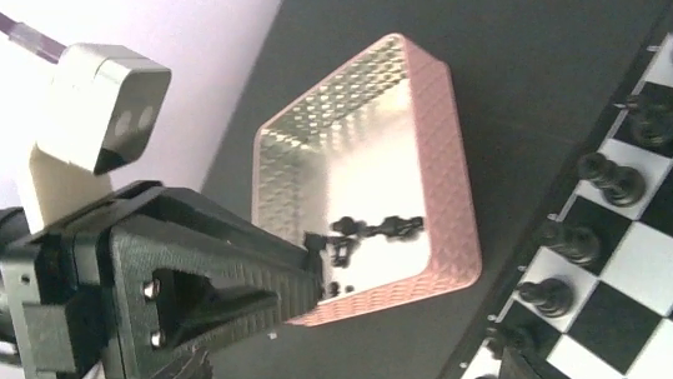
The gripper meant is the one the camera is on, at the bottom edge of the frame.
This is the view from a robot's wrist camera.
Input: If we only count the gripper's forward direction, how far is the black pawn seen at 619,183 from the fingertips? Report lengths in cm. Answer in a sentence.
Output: The fingertips would draw level with the black pawn seen at 619,183 after a forward move of 13.0 centimetres.
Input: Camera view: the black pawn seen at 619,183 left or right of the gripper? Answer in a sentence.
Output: To reach the black pawn seen at 619,183, the hand has to go right.
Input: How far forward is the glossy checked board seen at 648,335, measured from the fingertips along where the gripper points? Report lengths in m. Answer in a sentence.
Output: The along-axis distance from the fingertips to the glossy checked board seen at 648,335 works out to 0.095 metres.
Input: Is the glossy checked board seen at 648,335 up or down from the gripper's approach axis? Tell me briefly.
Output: Move the gripper down.
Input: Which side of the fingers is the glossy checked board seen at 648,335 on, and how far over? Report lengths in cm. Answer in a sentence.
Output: The left/right gap between the gripper fingers and the glossy checked board seen at 648,335 measures 12.9 centimetres right.
